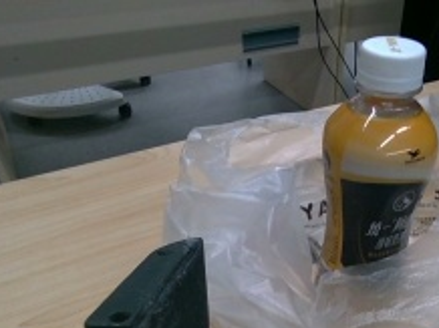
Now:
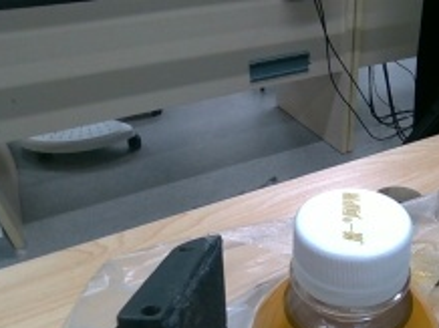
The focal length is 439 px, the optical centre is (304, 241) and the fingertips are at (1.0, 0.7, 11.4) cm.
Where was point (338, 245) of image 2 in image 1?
[388, 53]
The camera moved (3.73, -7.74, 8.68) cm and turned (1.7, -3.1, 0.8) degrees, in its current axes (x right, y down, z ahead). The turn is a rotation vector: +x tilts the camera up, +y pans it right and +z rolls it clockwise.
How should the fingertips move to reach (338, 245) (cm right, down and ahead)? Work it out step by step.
Match in image 1: (388, 53)
Lens distortion: small
With the camera's turn undone = (388, 53) rotated by (-1.7, 3.1, -0.8) degrees = (409, 65)
Parallax in y = 65 − 245 = -180 px
Pixels from centre = 65 − 241 = -176 px
Depth = (focal length × move down − pixels from centre × move ahead) ÷ parallax = (439 × (-7.74) − (-176) × 8.68) ÷ (-180) = (-3397.86 − (-1527.68)) ÷ (-180) = -1870.18 ÷ (-180) = 10.4 cm
Right of the camera = (x − centre x) × depth ÷ focal length = (338 − 304) × 10.4 ÷ 439 = 0.8 cm
Down from the camera = (y − centre y) × depth ÷ focal length = (245 − 241) × 10.4 ÷ 439 = 0.1 cm
Offset = (right, down, depth) − fingertips = (0.8, 0.1, 10.4) − (1.0, 0.7, 11.4) = (-0.2, -0.6, -1.0) cm
Between the fingers? yes
